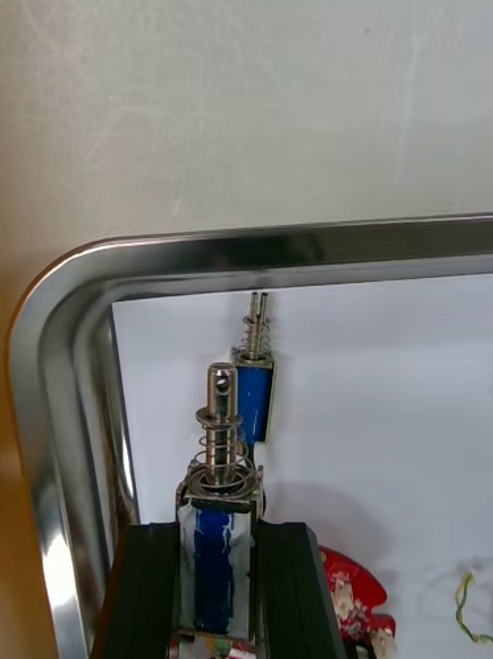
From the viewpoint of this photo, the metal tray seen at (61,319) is 157 mm away.
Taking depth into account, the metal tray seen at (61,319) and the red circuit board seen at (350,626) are 162 mm apart.
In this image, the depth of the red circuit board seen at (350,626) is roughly 210 mm.
